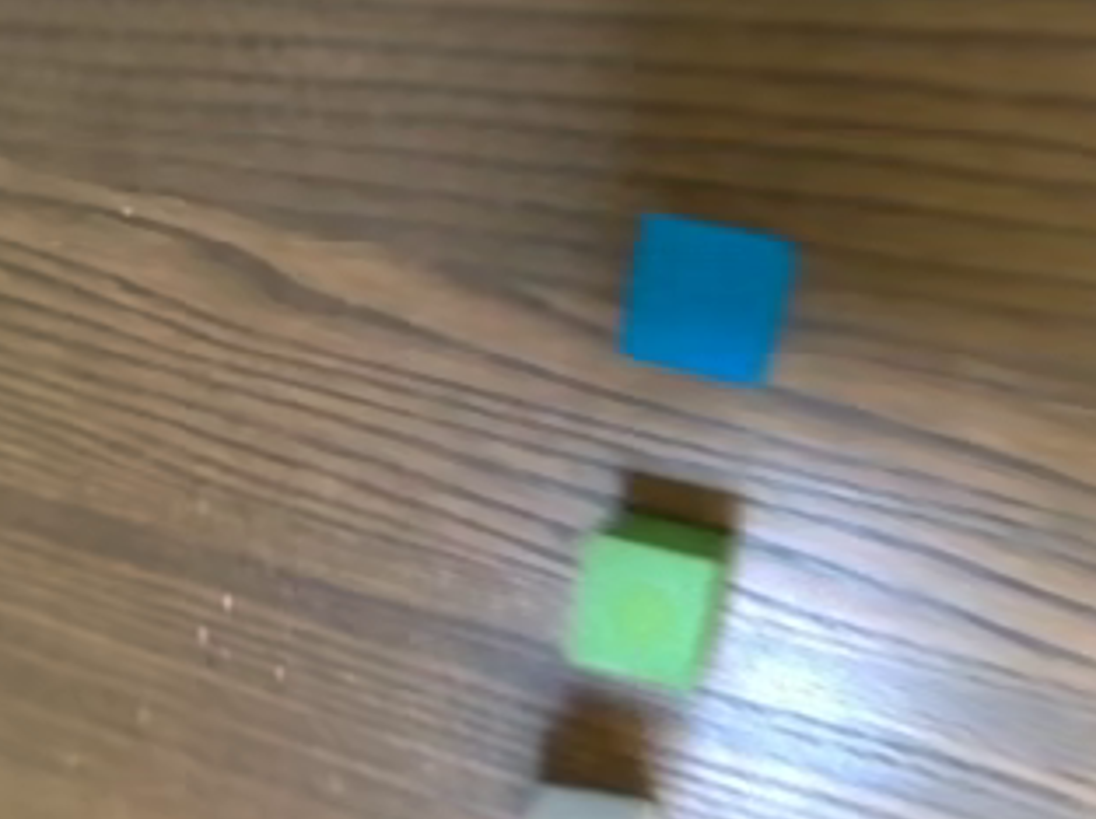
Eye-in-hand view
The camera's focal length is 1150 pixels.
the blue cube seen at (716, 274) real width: 2.8 cm
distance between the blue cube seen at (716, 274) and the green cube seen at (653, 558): 5.3 cm
